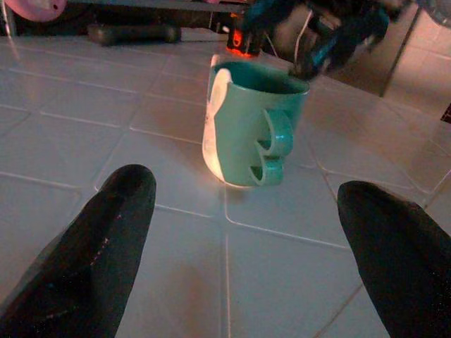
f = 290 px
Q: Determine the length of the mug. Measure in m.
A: 0.114
